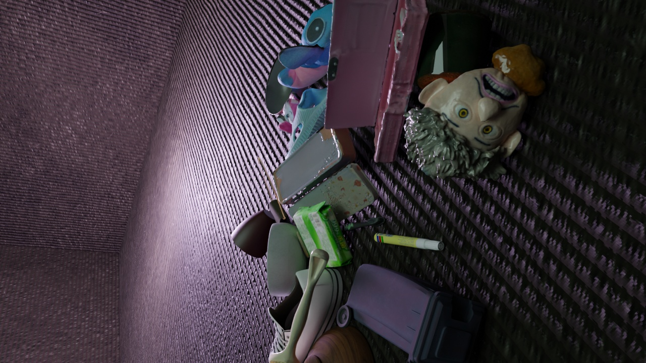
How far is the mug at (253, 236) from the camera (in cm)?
103.6
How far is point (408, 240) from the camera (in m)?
0.637
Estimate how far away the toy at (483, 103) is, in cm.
51.2
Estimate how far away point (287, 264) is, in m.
0.825
